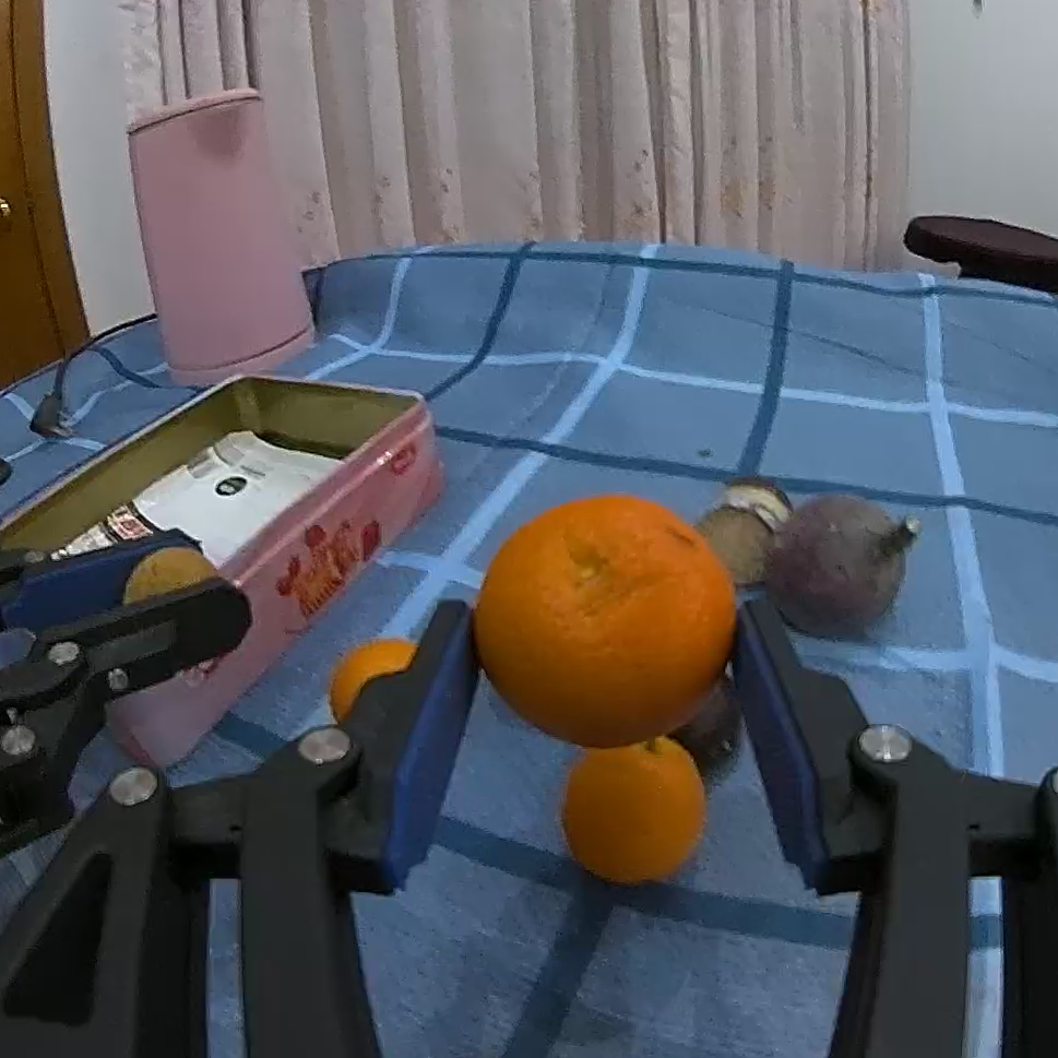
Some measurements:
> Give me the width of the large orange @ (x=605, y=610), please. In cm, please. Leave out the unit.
4.3
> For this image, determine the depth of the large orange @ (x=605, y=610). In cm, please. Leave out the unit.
10.1
